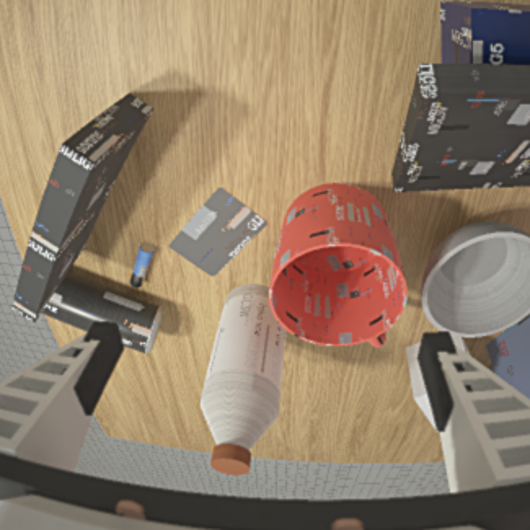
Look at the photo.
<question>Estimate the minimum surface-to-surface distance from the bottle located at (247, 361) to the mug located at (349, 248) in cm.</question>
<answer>4.2 cm.</answer>
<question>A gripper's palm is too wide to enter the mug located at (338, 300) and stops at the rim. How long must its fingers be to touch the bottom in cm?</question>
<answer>8.6 cm.</answer>
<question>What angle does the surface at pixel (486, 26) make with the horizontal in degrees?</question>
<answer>0 deg.</answer>
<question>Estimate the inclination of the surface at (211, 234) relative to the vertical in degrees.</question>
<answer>90 deg.</answer>
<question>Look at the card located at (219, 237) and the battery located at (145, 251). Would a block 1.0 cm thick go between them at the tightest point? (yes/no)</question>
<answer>Yes.</answer>
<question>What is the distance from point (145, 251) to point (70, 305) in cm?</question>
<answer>10.0 cm.</answer>
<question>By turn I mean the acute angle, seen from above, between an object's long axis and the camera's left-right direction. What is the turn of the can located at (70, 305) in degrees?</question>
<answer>19 deg.</answer>
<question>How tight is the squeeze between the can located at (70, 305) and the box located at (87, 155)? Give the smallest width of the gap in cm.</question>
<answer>2.3 cm.</answer>
